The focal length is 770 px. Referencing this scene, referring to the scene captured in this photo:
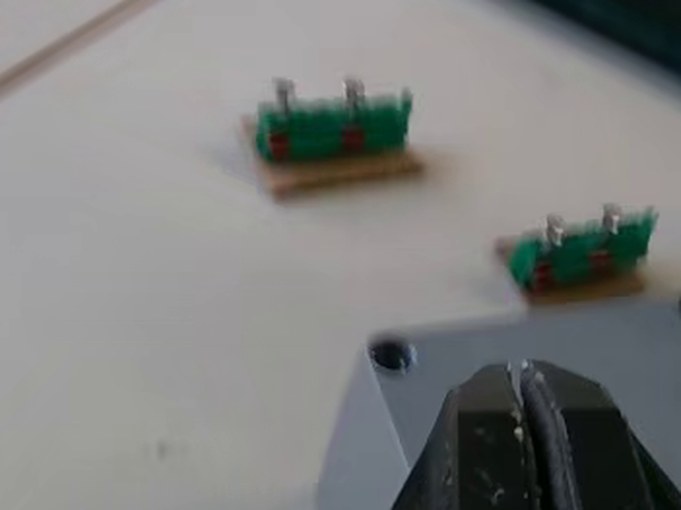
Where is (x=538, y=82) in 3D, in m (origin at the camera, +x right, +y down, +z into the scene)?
(0.077, -0.067, 0.297)

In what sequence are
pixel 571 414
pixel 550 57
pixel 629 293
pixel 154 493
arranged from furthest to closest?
pixel 550 57 → pixel 629 293 → pixel 154 493 → pixel 571 414

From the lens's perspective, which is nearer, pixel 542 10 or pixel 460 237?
pixel 460 237

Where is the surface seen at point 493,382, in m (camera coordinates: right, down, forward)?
(0.018, 0.015, 0.089)

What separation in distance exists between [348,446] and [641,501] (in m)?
0.075

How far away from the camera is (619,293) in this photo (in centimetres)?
22.5

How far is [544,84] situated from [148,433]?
0.670ft

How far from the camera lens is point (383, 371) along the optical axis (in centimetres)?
12.5

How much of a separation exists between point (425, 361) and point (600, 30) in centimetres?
24.6

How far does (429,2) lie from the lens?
0.316 metres

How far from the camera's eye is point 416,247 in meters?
0.225

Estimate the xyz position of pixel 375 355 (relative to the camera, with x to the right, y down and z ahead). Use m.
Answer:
(0.006, 0.017, 0.128)

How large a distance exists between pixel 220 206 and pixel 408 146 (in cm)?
6.7

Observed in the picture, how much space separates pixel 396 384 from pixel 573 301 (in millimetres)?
113

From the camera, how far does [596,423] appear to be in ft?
0.237

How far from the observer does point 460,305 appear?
21.4 centimetres

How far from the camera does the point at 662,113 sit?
303 millimetres

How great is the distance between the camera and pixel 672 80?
12.65 inches

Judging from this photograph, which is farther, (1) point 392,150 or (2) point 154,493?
(1) point 392,150

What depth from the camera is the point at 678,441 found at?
12.3 cm

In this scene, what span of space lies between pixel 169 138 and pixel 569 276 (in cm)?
12.3

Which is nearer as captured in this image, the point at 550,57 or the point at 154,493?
the point at 154,493

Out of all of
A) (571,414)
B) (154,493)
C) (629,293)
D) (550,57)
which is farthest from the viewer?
(550,57)
